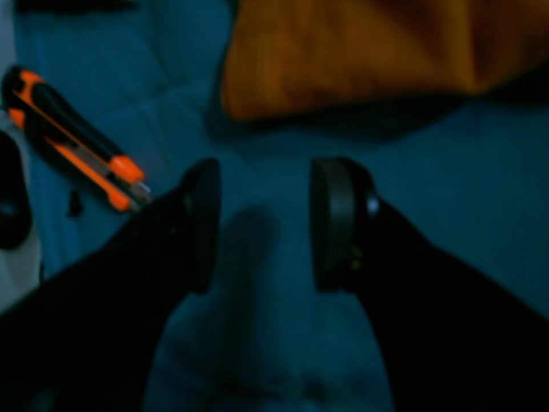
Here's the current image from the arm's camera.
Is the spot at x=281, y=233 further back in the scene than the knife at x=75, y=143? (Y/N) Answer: N
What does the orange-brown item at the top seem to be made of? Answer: Fabric
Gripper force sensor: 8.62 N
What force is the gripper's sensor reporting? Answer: 8.62 N
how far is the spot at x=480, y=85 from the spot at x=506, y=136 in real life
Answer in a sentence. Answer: The spot at x=506, y=136 and the spot at x=480, y=85 are 2.0 cm apart.
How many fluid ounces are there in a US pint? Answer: There are 16 US fluid ounces in a US pint.
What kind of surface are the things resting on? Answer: They are resting on a surface covered with a dark blue-teal sheet.
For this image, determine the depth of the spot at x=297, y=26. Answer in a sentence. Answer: From where the picture was taken, the spot at x=297, y=26 is about 12.3 cm away.
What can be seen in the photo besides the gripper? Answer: A utility knife, an orange-brown cloth, a blue-teal sheet and some dark objects at the edges
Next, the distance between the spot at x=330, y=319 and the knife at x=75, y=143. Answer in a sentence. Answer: As the crow flies, the spot at x=330, y=319 to the knife at x=75, y=143 is 19.1 cm.
